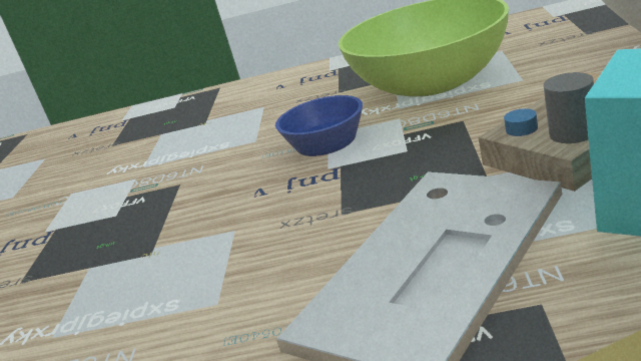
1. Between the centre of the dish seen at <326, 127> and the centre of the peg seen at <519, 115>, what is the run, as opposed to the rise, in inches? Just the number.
6
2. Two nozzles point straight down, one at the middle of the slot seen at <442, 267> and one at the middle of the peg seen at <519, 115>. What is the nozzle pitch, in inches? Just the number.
5
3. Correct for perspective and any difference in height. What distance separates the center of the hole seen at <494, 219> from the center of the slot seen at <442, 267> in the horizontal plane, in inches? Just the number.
2
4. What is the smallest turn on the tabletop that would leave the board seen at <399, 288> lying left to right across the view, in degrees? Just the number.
56
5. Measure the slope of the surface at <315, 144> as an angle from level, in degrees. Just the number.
65
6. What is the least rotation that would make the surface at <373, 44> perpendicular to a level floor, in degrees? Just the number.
27
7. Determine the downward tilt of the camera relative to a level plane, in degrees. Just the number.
26
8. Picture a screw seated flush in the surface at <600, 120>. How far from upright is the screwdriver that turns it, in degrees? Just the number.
90
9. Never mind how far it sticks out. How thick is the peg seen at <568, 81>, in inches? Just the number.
1
